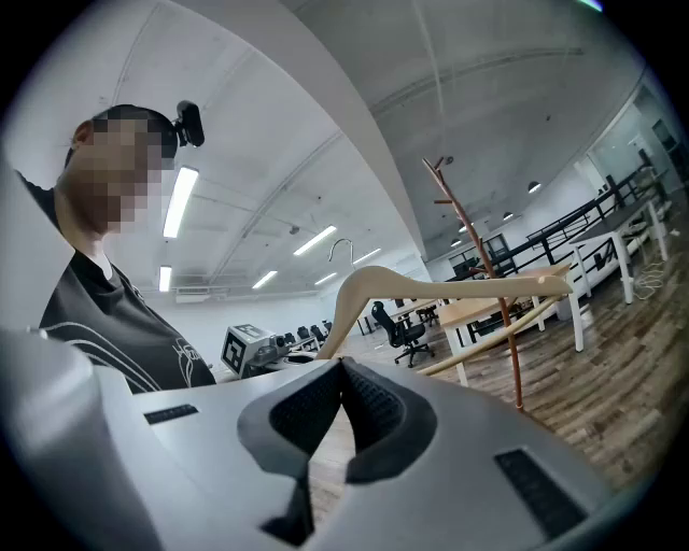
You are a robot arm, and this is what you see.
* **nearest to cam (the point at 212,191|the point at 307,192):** The point at 212,191.
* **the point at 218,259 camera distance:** 11.5ft.
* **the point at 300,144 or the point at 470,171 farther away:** The point at 470,171.
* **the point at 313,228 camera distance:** 14.0ft.
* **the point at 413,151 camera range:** 8.6ft.
